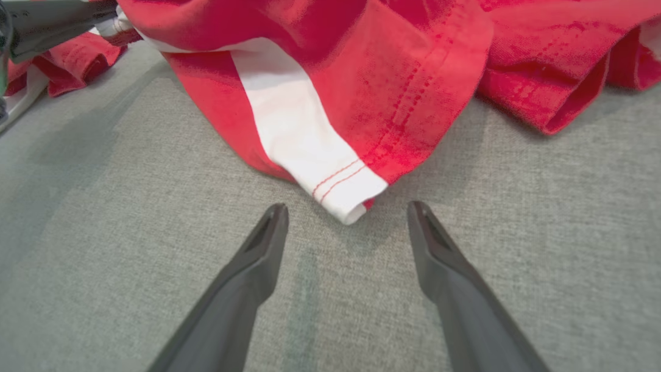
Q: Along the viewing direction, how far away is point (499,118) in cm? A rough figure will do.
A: 13 centimetres
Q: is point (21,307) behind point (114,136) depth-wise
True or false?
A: false
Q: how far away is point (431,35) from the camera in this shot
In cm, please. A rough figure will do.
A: 11 centimetres
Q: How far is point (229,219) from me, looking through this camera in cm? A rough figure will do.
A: 14 centimetres
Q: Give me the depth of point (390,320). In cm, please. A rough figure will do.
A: 10 centimetres
